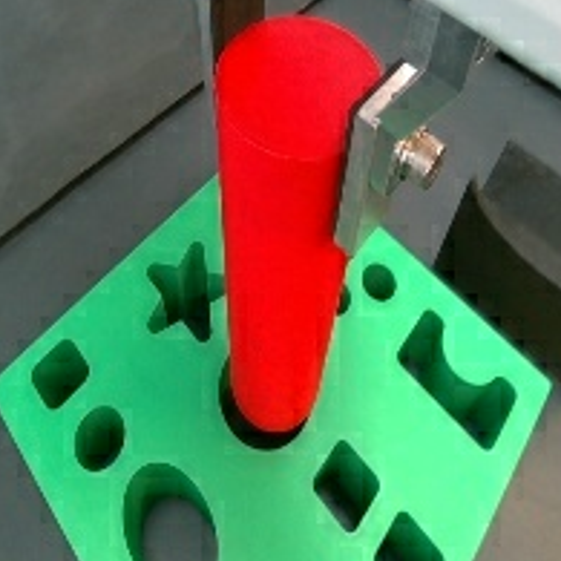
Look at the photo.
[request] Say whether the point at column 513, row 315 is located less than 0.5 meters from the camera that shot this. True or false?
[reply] true
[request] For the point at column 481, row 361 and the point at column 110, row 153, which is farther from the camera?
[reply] the point at column 110, row 153
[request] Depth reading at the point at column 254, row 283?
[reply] about 0.156 meters
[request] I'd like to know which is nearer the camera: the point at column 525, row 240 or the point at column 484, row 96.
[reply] the point at column 525, row 240
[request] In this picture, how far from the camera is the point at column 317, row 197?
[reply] about 0.126 meters
